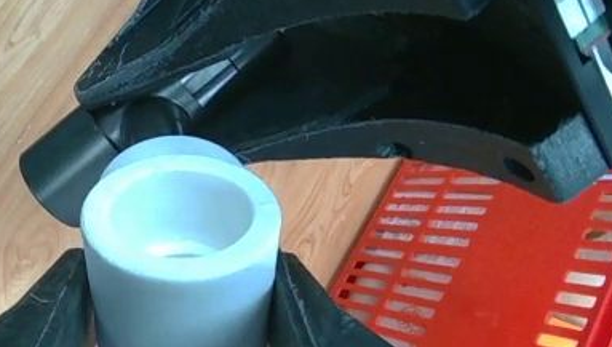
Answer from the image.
Question: Q: distance between point (71,131) and point (413,183), in cm? Answer in JSON.
Answer: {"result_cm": 45.5}

Question: What depth would a depth sensor at the camera report for point (413,183), in cm? Answer in JSON.
Answer: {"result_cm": 61.5}

Question: Give me the depth of point (504,200). Report lengths in cm. Answer in JSON.
Answer: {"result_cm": 54.3}

